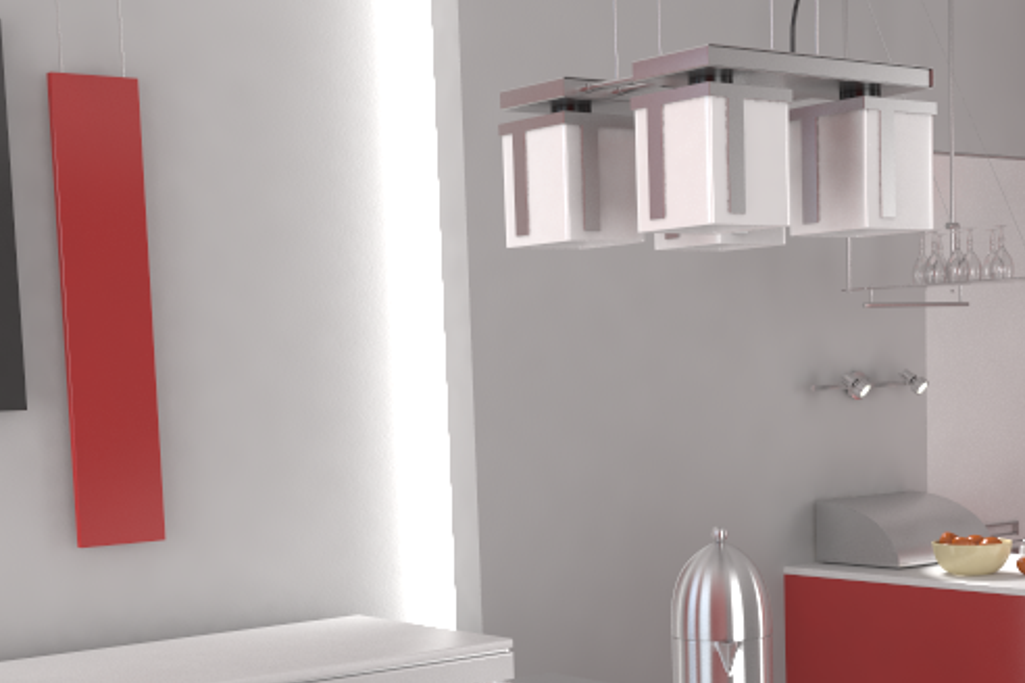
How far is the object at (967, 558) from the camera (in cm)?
480.3
